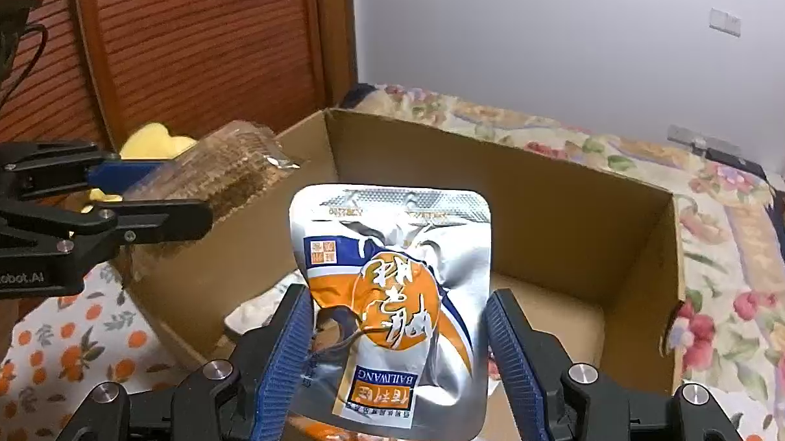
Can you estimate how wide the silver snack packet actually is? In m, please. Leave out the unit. 0.049
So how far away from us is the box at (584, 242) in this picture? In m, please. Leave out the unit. 0.286
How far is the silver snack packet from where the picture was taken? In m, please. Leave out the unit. 0.118
